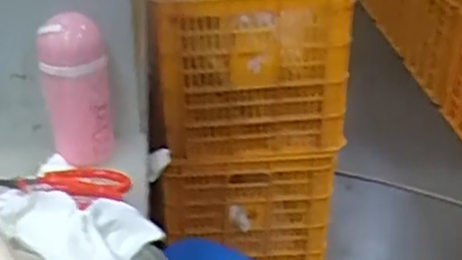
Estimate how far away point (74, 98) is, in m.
0.770
